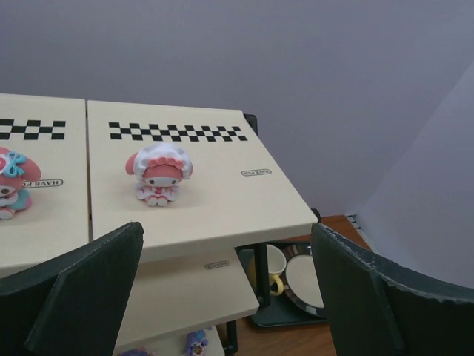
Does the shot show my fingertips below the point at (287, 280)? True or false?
false
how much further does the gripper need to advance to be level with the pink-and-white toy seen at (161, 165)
0.096 metres
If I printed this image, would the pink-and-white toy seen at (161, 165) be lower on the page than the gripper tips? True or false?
false
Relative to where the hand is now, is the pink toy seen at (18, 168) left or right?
left
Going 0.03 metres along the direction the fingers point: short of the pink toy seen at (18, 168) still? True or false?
true
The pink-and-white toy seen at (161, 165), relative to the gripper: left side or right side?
left
